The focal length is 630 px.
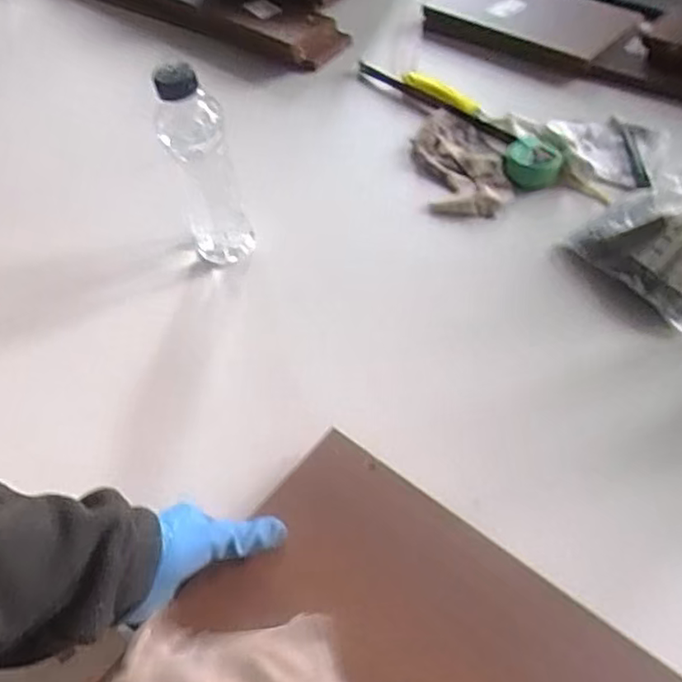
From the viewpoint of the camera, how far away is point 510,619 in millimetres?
447

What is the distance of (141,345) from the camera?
708 millimetres

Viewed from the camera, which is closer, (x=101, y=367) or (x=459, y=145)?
(x=101, y=367)

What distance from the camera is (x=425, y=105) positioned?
0.949 metres

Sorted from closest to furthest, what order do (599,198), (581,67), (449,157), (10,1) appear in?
(599,198), (449,157), (581,67), (10,1)

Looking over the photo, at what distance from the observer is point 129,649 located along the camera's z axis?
0.444m

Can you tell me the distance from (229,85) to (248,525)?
78.5cm

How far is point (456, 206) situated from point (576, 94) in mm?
421

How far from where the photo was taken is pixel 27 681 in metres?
1.115

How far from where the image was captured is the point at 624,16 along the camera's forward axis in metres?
1.071

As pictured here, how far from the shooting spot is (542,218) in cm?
75.8

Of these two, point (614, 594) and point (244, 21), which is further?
point (244, 21)

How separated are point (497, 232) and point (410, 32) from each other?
550 mm

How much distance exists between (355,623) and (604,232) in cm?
49.7

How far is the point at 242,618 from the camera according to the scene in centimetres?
45.7

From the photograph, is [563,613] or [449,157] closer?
[563,613]

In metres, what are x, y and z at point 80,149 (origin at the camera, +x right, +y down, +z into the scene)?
(-0.426, -0.313, 1.032)

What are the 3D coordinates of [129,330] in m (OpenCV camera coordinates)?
(-0.240, -0.012, 0.720)

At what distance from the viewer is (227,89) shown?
101.0cm

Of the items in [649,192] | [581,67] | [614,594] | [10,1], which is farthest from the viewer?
[10,1]

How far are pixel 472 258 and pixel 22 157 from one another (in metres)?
0.768

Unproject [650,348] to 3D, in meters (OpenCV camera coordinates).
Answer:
(0.314, 0.007, 0.630)

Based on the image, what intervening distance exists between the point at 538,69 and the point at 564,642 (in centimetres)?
92.2
